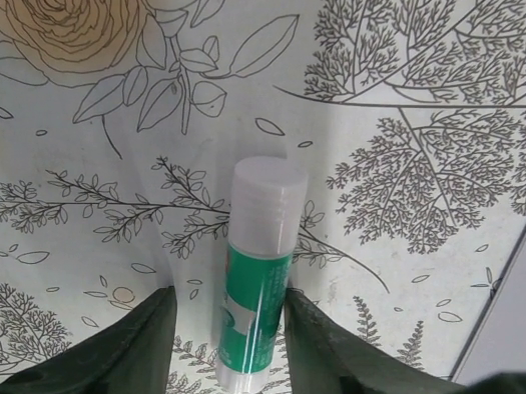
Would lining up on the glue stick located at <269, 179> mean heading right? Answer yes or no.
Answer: Yes
